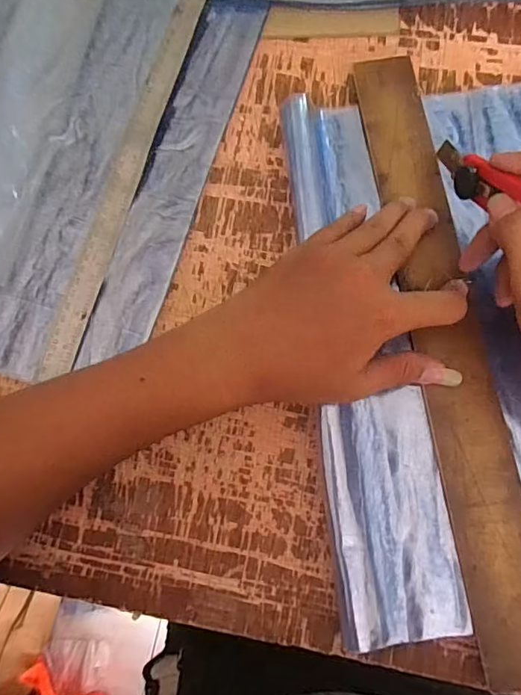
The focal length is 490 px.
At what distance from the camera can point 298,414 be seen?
341mm

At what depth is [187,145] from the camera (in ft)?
1.26

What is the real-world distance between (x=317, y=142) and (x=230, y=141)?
76mm

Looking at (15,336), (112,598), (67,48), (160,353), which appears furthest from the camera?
(67,48)

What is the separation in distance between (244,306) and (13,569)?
241mm

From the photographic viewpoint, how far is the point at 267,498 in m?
0.33

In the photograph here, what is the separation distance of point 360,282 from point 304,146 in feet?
0.45

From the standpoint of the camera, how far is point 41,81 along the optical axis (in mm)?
400

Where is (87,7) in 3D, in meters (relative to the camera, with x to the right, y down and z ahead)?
(-0.148, -0.290, 0.408)

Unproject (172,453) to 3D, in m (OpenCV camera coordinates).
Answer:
(-0.060, 0.073, 0.342)

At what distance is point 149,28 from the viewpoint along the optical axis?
41.5 cm

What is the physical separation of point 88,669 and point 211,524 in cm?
103.3

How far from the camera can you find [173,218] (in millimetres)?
373

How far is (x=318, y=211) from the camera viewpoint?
1.134 ft

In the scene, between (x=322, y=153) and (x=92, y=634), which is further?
(x=92, y=634)

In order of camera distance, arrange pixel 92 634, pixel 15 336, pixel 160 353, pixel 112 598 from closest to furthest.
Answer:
pixel 160 353 → pixel 112 598 → pixel 15 336 → pixel 92 634

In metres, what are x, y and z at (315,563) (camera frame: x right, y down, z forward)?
(0.036, 0.139, 0.321)

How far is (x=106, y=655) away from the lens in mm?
1132

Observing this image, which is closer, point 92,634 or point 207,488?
point 207,488

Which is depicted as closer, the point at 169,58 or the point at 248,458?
the point at 248,458

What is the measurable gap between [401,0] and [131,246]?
31.7 cm

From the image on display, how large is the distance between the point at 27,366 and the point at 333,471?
230 millimetres

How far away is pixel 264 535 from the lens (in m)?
0.33
